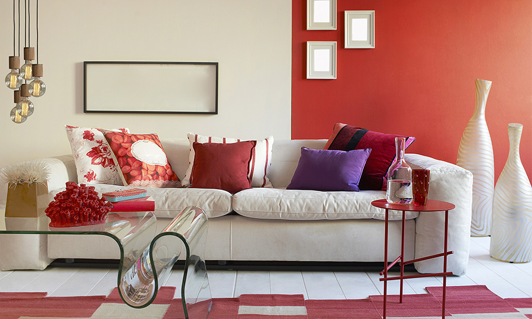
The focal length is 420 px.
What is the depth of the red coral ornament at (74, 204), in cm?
150.8
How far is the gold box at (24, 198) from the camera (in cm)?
156.2
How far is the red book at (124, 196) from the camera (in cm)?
179.1
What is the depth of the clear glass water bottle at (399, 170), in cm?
175.2
